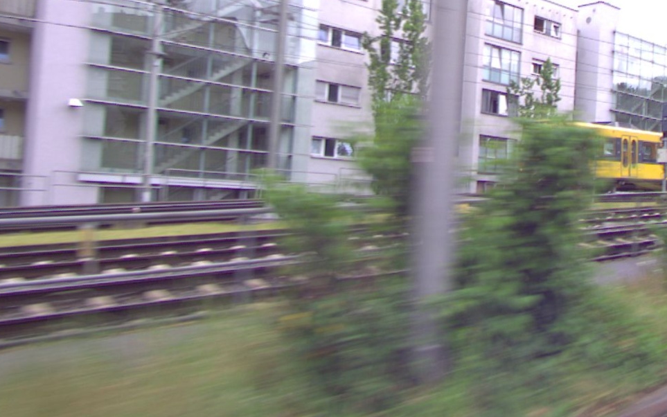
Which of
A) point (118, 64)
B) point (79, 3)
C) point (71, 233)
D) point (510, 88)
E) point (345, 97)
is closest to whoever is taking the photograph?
point (71, 233)

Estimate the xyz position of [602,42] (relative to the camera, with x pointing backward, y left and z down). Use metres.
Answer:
(-44.95, -18.58, -11.05)

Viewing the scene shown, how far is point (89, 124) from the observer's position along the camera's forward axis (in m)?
28.3

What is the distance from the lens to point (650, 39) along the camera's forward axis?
47736 mm

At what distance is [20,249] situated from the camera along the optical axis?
12.4 metres

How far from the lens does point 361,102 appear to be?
35637 mm

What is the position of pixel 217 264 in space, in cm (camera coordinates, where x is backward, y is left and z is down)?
(-635, 100, 47)

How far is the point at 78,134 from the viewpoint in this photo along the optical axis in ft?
92.1

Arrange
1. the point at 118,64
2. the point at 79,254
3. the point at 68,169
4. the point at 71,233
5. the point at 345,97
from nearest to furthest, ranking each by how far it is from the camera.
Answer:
1. the point at 79,254
2. the point at 71,233
3. the point at 68,169
4. the point at 118,64
5. the point at 345,97

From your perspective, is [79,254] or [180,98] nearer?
[79,254]

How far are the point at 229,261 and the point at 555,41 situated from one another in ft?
136

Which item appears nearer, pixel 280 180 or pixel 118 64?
pixel 280 180

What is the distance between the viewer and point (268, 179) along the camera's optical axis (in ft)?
15.4

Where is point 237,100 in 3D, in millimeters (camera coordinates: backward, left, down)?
(-32922, 4392, -4888)

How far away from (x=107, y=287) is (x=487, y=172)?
548cm

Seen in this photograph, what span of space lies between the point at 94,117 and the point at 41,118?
1.84 metres

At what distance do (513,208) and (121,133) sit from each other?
29753mm

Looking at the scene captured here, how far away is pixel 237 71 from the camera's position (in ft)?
108

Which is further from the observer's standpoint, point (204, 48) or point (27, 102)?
point (204, 48)

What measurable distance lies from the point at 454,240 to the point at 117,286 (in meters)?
5.83

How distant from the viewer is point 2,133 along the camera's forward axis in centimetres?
2994

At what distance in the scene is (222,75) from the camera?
34547mm

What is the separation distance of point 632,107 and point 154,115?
33.9m
